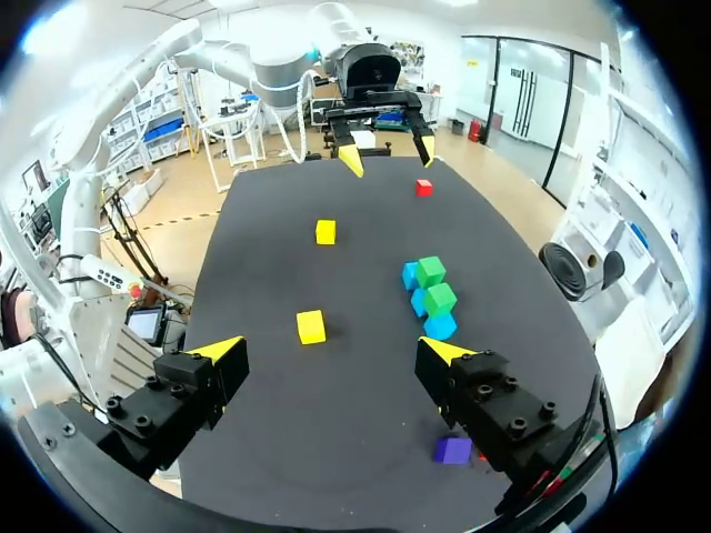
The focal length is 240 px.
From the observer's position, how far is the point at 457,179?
611 mm

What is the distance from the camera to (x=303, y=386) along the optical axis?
9.48 inches

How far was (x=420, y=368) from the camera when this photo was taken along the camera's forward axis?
0.315 feet

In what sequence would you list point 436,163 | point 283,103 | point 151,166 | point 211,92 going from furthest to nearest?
1. point 151,166
2. point 211,92
3. point 436,163
4. point 283,103

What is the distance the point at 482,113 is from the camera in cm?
327.7

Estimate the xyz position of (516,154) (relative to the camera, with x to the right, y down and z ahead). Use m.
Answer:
(3.015, -1.770, 2.892)

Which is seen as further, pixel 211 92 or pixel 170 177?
pixel 211 92

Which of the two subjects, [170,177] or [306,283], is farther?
[170,177]

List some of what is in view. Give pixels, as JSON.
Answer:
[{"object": "purple cube", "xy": [452, 450]}]

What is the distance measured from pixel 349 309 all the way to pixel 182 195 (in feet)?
8.69

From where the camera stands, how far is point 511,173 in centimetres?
258.0

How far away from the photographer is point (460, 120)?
12.862 ft

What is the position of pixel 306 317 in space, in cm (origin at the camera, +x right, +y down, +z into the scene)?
(-4.1, 7.1, 27.5)

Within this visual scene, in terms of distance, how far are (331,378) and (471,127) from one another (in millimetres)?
4844

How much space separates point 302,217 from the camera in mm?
469

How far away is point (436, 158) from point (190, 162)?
11.752 ft

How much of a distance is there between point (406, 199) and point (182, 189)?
2747 millimetres

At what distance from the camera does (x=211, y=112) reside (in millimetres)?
3086
